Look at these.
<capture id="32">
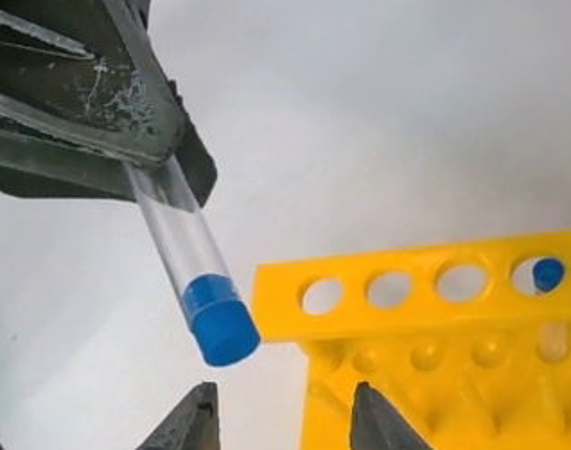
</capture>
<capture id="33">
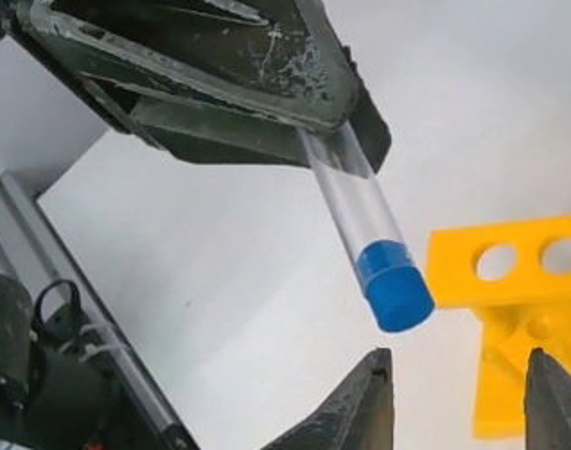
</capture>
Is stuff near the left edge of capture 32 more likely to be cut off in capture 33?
No
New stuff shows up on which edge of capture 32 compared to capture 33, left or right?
Right
